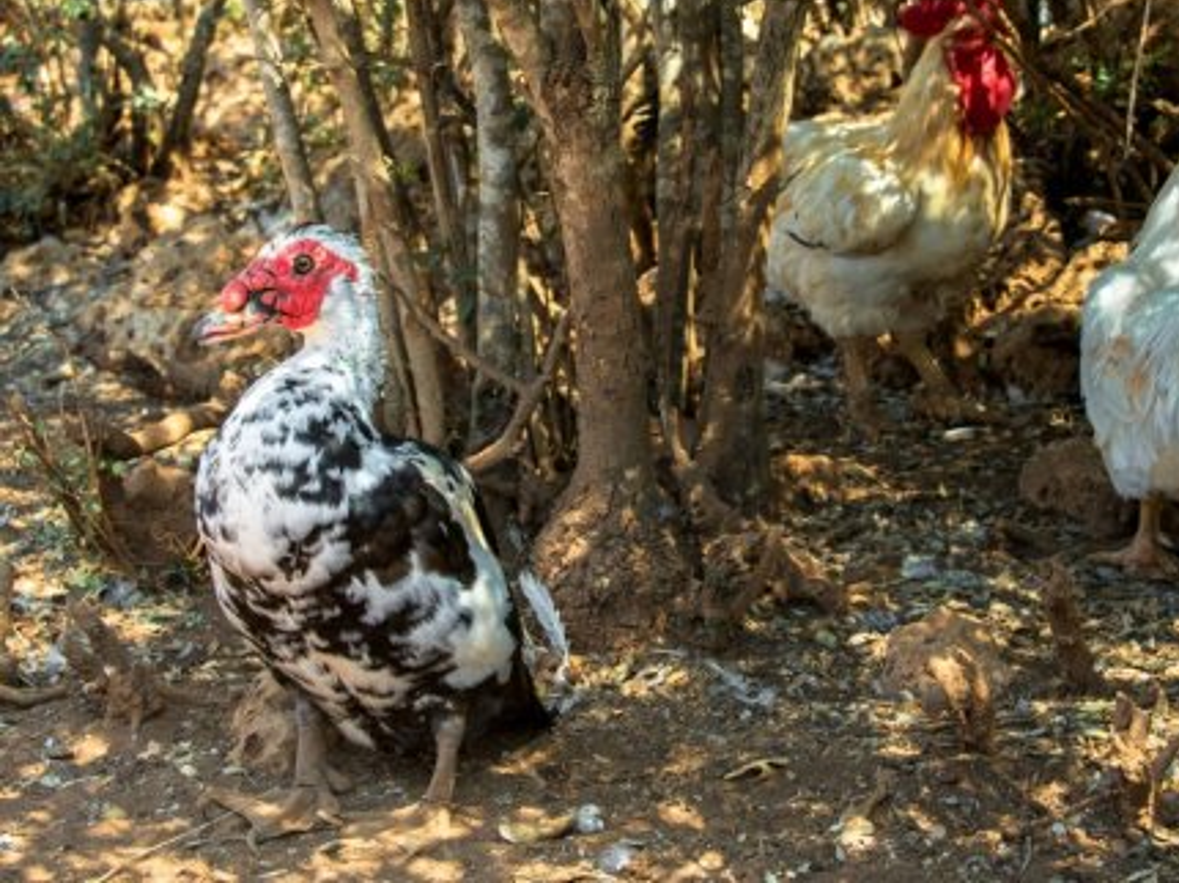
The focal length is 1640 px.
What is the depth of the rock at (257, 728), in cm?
448.4
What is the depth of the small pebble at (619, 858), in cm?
391.4
